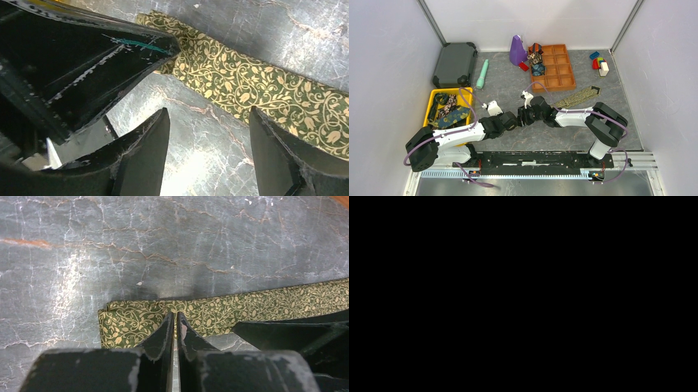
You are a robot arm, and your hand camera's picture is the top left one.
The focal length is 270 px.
> left or right of the jaws: the strip located at [297, 102]
Compared with the jaws, the strip located at [297, 102] is off to the right.
> How far does the strip located at [297, 102] lie from the point of view of this shot? I need it in inches.
The strip located at [297, 102] is at a depth of 6.2 in.
